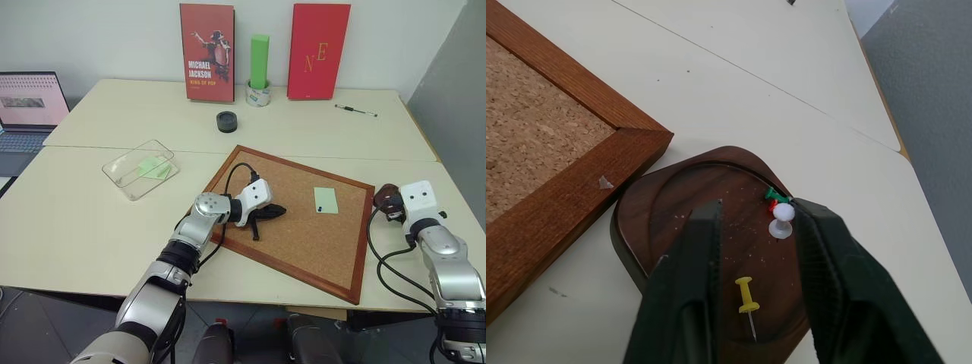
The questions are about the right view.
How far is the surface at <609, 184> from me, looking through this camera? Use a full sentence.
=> Seen from the camera, the surface at <609, 184> lies at a depth of 4.5 in.
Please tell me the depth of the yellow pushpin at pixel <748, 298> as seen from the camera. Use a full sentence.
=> The scene depth at the yellow pushpin at pixel <748, 298> is 4.5 in.
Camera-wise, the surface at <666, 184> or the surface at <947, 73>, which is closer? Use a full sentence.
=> Of the surface at <947, 73> and the surface at <666, 184>, the one nearer the lens is the surface at <666, 184>.
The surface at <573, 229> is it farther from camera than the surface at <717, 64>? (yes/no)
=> no
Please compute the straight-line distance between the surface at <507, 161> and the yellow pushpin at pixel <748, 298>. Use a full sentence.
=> The surface at <507, 161> and the yellow pushpin at pixel <748, 298> are 4.0 in apart.
